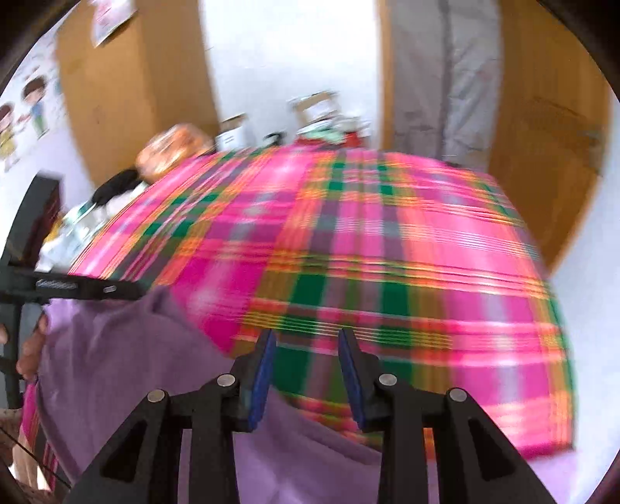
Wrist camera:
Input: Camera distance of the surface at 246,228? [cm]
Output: Looks like 27.7 centimeters.
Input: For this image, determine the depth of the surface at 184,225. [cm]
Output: About 30.2 centimeters.
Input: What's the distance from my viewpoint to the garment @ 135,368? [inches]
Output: The camera is 5.8 inches from the garment @ 135,368.
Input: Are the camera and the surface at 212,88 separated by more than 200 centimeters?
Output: nope
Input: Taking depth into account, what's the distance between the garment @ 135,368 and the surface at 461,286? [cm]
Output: Close to 29.8 centimeters.
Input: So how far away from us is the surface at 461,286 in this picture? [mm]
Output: I'd estimate 190 millimeters.
